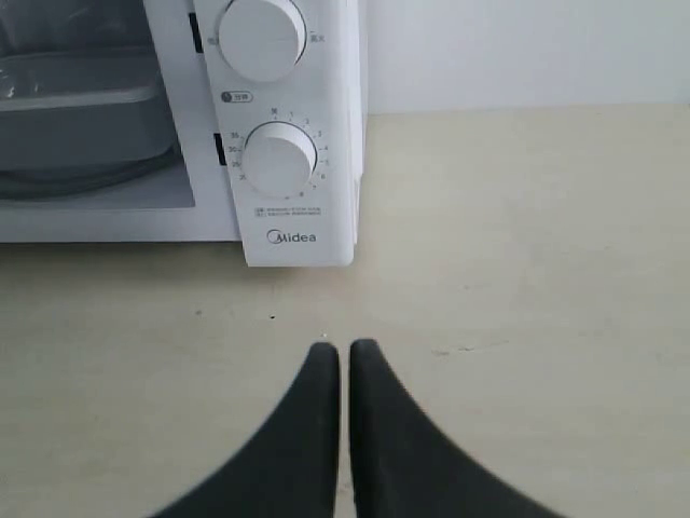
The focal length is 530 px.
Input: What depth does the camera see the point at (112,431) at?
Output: 308 millimeters.
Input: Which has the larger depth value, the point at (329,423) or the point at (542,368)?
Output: The point at (542,368).
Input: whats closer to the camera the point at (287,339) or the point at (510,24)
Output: The point at (287,339).
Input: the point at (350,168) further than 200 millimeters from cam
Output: Yes.
